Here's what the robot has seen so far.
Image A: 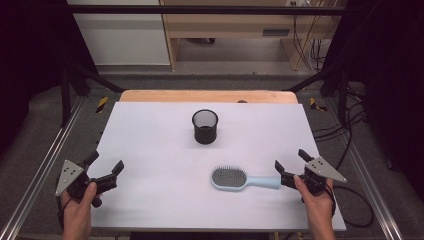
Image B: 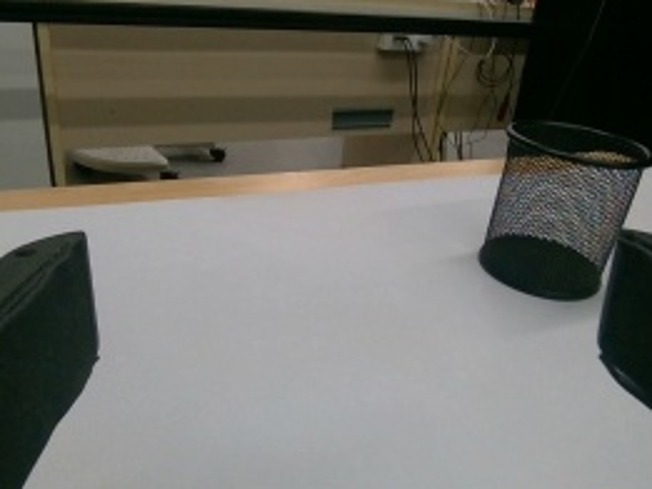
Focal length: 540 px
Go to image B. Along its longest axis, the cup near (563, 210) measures 12.6cm.
